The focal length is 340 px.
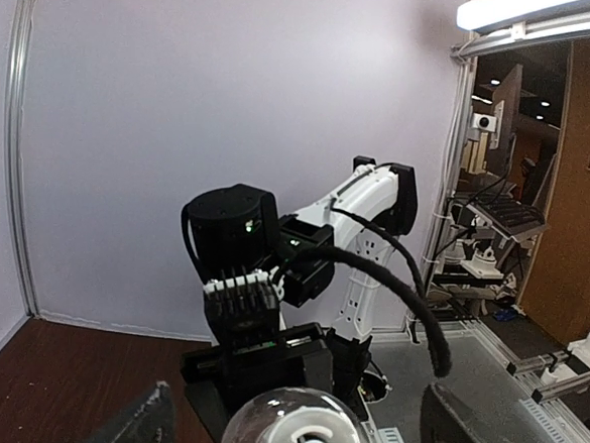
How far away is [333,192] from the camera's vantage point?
429 mm

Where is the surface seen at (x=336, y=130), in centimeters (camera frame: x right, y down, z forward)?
(8.6, -18.9, 68.9)

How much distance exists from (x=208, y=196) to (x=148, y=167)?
46.9 cm

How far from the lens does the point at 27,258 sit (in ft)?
2.19

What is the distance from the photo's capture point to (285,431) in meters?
0.12

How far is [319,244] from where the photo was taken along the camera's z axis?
326 mm

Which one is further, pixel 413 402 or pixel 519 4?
pixel 413 402

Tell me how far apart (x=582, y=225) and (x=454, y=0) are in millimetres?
2357

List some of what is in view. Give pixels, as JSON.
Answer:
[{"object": "cap", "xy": [301, 439]}]

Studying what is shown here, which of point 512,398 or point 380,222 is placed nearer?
point 380,222

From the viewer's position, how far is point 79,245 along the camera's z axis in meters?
0.68

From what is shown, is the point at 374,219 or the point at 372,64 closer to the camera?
the point at 374,219

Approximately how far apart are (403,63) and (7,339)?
109.4cm

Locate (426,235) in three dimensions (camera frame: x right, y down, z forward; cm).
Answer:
(31.9, 3.3, 78.5)

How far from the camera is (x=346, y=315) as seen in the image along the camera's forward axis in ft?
1.80

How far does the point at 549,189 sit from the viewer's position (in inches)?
94.55

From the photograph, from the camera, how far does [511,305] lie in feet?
8.32

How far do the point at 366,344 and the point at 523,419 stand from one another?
1.374 ft
